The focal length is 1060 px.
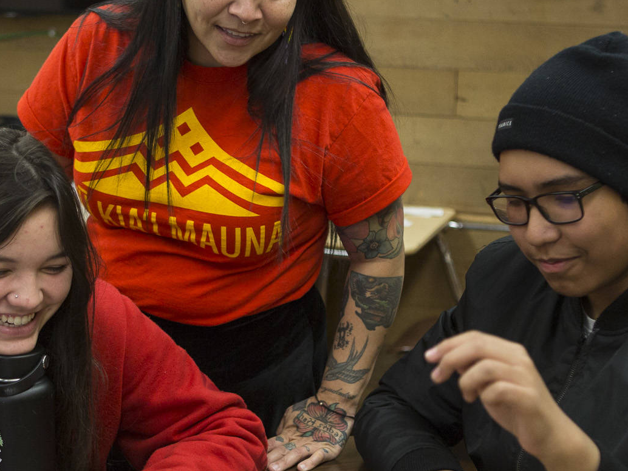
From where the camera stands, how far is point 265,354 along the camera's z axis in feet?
5.48

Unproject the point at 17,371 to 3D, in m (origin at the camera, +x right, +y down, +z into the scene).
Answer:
(-0.30, 0.14, 1.06)

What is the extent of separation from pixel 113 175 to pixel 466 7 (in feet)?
6.00

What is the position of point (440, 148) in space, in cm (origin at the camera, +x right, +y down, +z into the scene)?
(38, -26, 324)

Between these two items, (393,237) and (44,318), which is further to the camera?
(393,237)

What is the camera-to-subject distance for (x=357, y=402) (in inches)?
62.3

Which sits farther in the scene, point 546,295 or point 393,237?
point 393,237

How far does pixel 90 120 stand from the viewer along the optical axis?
1.57 metres

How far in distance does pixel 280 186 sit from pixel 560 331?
448mm

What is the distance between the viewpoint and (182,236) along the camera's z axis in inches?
60.8

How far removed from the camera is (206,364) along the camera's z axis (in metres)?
1.64

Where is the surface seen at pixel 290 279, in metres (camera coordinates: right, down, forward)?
(-0.04, 0.07, 1.64)

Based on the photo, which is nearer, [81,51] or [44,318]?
[44,318]

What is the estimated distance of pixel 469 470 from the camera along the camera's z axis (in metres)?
1.43

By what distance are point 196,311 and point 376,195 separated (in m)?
0.32

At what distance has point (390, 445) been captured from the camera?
1.34 m

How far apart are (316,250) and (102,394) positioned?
1.62ft

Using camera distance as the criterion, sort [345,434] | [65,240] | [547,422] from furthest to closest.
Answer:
[345,434]
[65,240]
[547,422]

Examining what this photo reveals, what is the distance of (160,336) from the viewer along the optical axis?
4.53 feet

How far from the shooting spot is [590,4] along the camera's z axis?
3045 millimetres

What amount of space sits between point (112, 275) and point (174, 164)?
0.68 ft

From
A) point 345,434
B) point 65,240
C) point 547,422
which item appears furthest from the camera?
point 345,434

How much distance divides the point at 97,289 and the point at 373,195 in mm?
433
